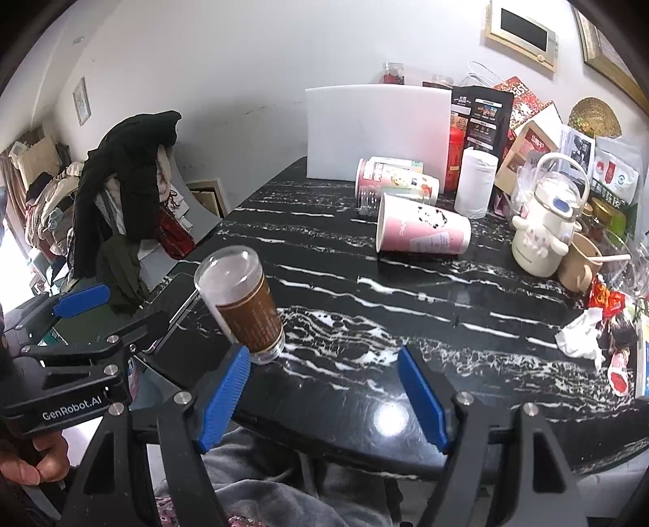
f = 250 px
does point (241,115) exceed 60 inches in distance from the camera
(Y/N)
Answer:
N
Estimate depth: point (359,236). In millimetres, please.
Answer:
422
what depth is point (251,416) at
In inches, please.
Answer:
8.8
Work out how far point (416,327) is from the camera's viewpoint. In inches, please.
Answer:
11.0
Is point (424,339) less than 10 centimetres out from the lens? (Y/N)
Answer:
N
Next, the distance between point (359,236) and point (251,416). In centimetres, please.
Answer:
32.5
